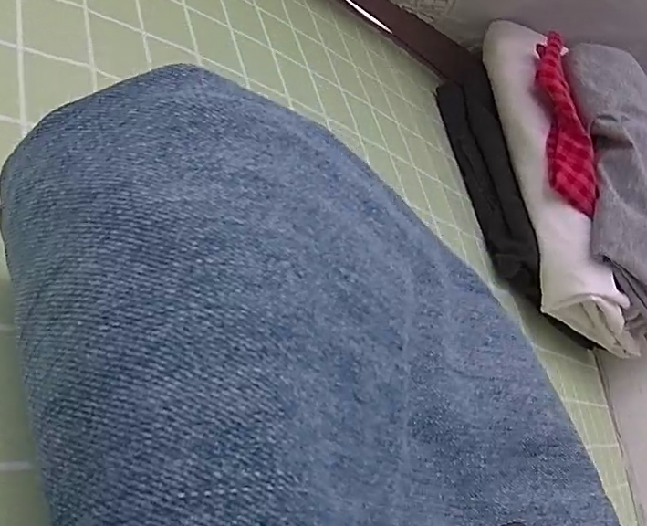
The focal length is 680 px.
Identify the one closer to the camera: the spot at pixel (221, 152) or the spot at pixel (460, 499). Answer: the spot at pixel (221, 152)
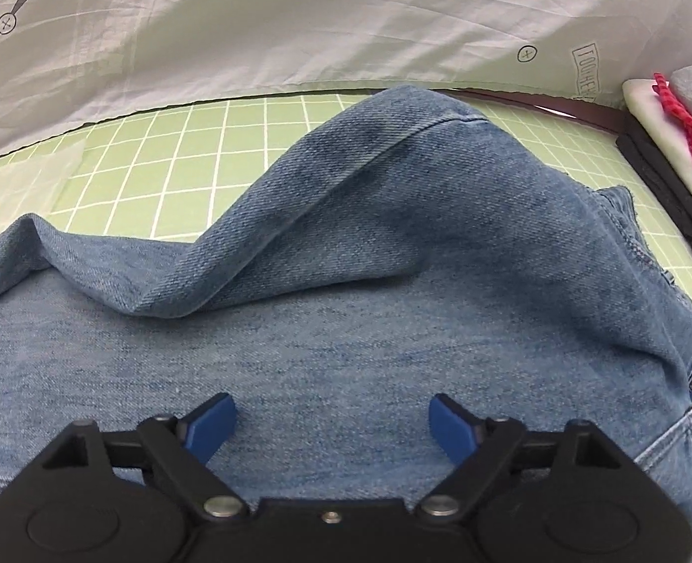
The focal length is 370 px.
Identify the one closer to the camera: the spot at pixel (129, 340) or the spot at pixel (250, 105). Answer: the spot at pixel (129, 340)
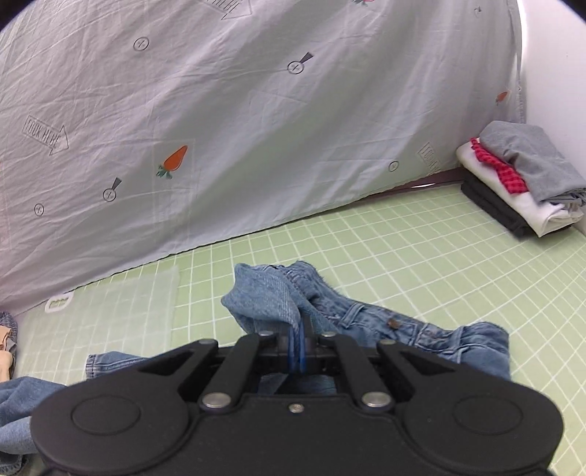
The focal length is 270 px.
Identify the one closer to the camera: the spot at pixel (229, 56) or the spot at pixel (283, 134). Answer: the spot at pixel (229, 56)
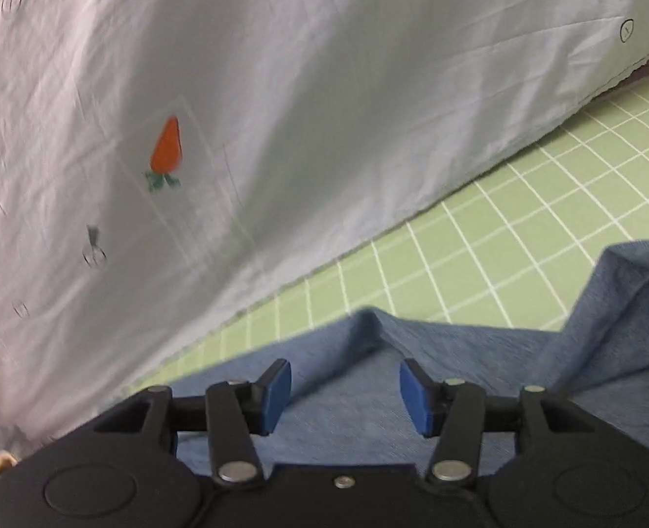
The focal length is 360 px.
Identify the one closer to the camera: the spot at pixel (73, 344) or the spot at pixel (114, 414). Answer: the spot at pixel (114, 414)
